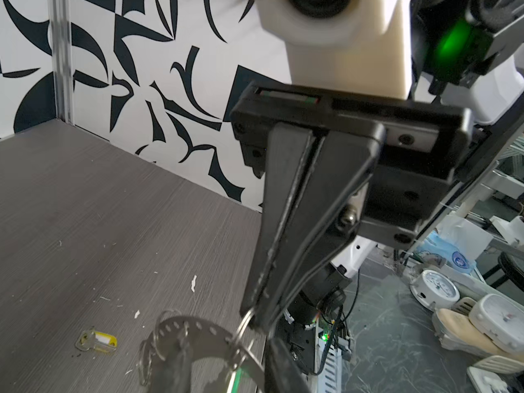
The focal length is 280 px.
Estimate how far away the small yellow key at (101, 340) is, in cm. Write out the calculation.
Real size ≈ 5.5 cm
Opposite edges: (77, 339), (117, 342)
Apparent size = √((117 - 77)² + (342 - 339)²) = 40 px
Distance from the camera = focal length × real size / apparent size = 280 × 5.5 / 40 = 38.5 cm
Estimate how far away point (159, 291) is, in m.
0.479
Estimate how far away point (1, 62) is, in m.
0.625
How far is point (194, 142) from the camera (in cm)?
77.7
